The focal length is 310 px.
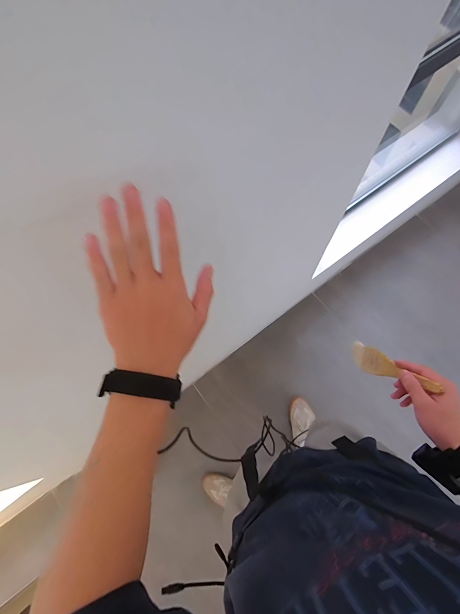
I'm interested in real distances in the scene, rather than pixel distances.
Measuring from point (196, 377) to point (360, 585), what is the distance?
125.0 centimetres

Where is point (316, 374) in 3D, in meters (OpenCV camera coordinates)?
(0.441, 0.345, 1.561)

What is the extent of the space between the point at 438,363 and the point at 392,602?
1.582 m

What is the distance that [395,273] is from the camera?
1.664 metres

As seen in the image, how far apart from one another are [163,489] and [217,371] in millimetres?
562

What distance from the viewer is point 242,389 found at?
150.0 centimetres

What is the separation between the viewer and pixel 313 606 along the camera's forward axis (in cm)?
23.7

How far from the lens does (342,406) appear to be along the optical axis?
150.9 centimetres

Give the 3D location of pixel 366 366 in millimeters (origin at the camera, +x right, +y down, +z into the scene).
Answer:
(267, 116, 599)

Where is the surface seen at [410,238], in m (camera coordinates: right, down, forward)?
(1.029, -0.390, 1.738)

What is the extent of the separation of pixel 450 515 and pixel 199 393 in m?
1.213

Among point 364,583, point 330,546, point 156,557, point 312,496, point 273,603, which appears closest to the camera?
point 364,583

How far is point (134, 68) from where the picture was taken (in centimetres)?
85.5

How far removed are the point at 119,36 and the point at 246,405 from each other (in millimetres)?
1402

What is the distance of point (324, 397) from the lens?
1.530m

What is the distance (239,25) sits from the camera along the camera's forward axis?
0.745 metres

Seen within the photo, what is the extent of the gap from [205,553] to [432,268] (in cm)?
182.1

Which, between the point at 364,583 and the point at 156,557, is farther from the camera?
the point at 156,557

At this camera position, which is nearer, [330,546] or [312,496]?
[330,546]

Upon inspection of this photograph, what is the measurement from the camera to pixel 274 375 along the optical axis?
155.4cm

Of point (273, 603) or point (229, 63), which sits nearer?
point (273, 603)

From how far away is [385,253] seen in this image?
168.3 centimetres

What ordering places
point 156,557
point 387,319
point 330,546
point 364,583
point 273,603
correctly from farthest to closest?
point 387,319 > point 156,557 > point 330,546 > point 273,603 > point 364,583
